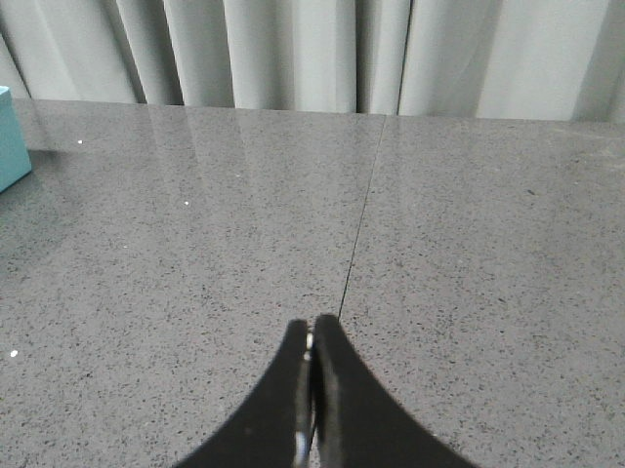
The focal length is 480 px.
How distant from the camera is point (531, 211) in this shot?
47.8 centimetres

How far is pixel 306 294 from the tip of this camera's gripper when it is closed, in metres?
0.283

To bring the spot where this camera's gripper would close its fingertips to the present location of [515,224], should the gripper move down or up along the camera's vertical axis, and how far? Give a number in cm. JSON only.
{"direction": "up", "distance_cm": 3.0}

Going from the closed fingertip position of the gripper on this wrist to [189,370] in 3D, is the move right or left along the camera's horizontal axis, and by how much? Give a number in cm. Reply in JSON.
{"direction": "left", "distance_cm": 8.7}

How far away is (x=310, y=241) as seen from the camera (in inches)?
17.98

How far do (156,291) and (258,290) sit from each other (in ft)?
0.285

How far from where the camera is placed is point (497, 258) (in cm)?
42.2

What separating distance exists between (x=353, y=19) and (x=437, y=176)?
0.250 meters

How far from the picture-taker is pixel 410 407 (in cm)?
31.0

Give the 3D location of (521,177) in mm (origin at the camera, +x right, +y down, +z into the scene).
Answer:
(232, -49, 529)

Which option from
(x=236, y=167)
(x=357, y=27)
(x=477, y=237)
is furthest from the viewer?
(x=357, y=27)

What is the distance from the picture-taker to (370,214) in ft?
1.595

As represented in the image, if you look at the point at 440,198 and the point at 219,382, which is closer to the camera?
the point at 219,382

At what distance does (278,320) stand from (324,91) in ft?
1.371

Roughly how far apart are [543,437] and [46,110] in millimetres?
781

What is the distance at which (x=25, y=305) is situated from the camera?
404 mm

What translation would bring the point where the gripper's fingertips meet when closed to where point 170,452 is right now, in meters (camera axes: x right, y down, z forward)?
(-0.087, 0.107, 0.177)

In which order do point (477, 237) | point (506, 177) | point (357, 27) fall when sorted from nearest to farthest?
point (477, 237), point (506, 177), point (357, 27)

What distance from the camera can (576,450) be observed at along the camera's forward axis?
28.2 centimetres

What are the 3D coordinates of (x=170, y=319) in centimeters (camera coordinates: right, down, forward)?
(-11.0, 7.7, 38.3)

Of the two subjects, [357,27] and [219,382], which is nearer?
[219,382]

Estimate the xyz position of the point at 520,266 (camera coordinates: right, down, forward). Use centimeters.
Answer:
(17.9, 3.8, 41.3)

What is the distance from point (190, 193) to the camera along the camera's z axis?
1.765 ft

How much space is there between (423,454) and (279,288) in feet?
1.140

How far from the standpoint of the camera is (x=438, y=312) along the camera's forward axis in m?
0.375

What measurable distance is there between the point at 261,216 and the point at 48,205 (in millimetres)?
239

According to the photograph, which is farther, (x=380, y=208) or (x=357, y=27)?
(x=357, y=27)
